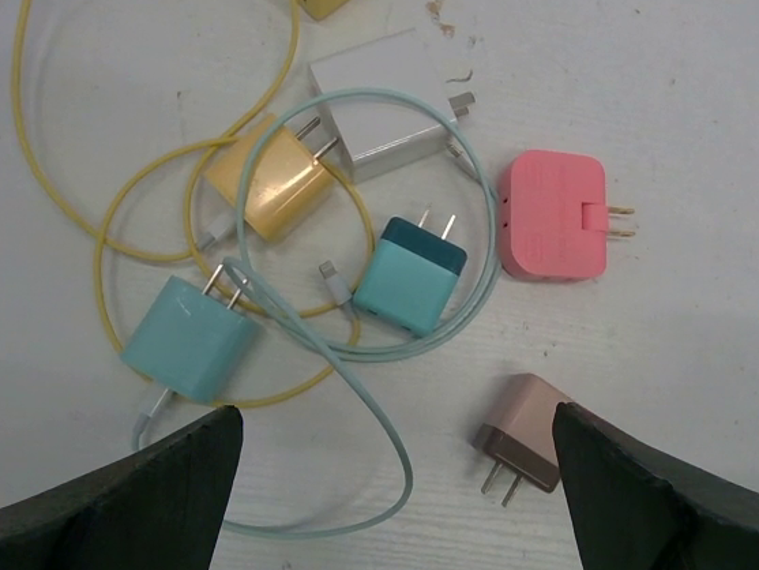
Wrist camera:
Suppose the robot picks up the light-blue charger at (192, 338), then the teal charger at (410, 276). Which way does its hand move between the picks, left or right? right
With left and right reversed by mistake, which of the pink adapter or the light-blue charger at (192, 338) would be picked as 'the one on the right'? the light-blue charger
Is the brown charger at (525, 437)'s center x pixel coordinate less than the yellow charger at (273, 188)'s? no
Panning a tight window horizontally from the brown charger at (525, 437) toward the teal charger at (410, 276): is that a pan to the left or right? left
A sideways reach starts at the yellow charger at (273, 188) and ends at the pink adapter. Which image direction is that, right or left? right
